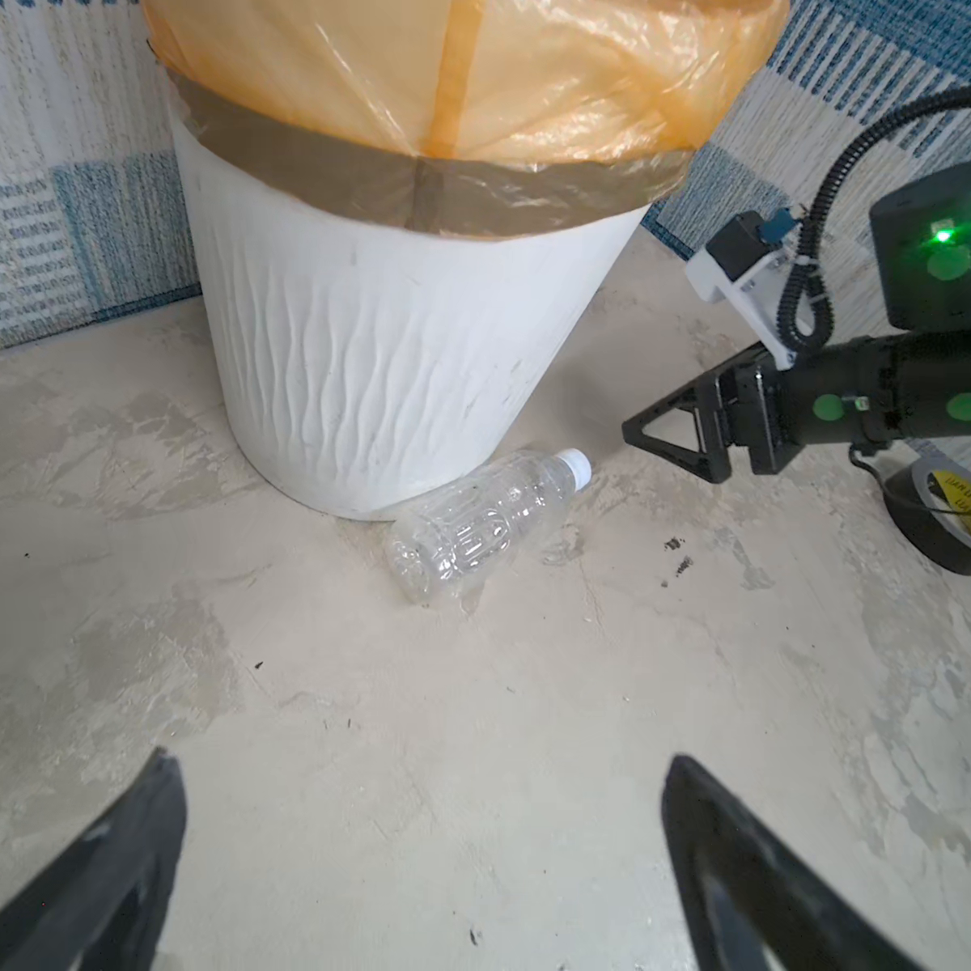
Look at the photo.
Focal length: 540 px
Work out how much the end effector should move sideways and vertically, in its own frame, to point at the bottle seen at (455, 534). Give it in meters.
The gripper should go 0.023 m to the right and 0.094 m down.
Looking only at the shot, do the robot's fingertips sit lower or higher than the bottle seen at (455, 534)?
The robot's fingertips are lower in the shot.
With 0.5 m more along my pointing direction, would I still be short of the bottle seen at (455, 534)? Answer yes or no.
No
